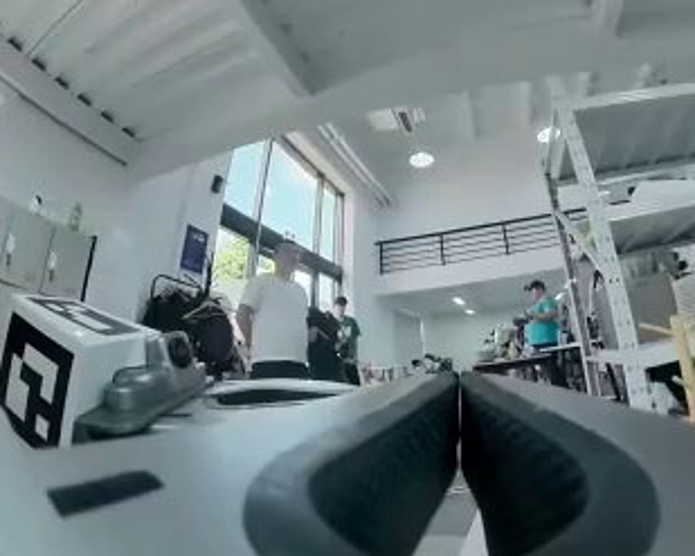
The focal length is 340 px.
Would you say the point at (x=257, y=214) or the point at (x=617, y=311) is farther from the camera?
the point at (x=257, y=214)
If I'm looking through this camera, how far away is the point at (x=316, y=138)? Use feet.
18.3 feet
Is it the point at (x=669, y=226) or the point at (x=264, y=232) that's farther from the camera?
the point at (x=264, y=232)
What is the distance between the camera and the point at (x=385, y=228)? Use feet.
20.2 feet
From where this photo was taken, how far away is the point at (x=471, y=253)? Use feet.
17.8 feet
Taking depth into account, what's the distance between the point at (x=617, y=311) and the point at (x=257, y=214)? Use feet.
15.5 feet
